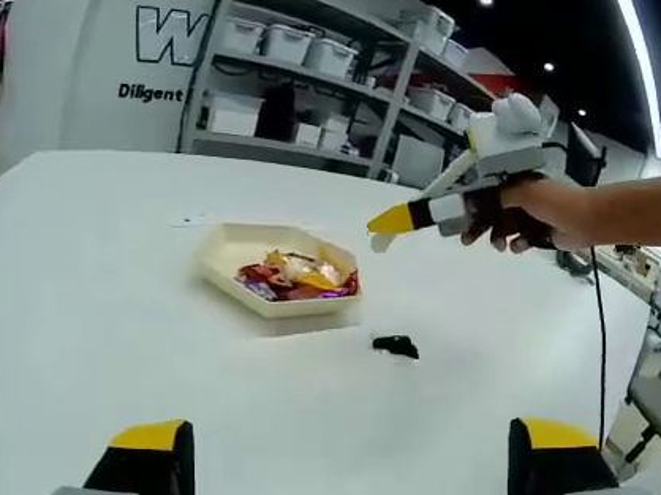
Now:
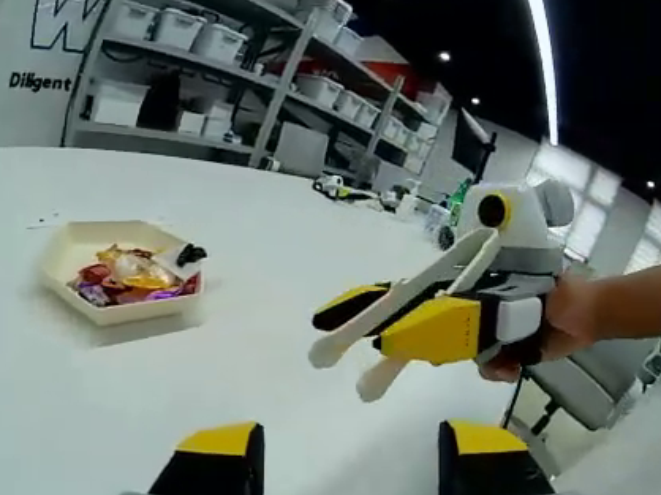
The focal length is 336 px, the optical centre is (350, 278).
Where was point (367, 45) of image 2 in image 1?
[473, 57]
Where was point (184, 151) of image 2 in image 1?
[302, 161]
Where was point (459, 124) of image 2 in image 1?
[570, 139]
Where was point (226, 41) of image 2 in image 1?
[337, 56]
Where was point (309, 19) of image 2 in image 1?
[415, 33]
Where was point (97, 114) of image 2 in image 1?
[214, 124]
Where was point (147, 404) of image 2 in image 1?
[317, 389]
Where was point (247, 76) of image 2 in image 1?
[360, 89]
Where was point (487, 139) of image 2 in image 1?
[598, 154]
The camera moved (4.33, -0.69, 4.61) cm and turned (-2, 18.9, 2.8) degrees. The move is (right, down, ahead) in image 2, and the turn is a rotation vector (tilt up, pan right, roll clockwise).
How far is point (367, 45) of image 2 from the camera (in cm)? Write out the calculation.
Same point in image 1: (473, 57)
Lens distortion: too large to triangulate
Depth by eye: about 346.8 cm
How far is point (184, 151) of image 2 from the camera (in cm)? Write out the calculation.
Same point in image 1: (302, 161)
Lens distortion: too large to triangulate
Depth by eye: about 242.3 cm
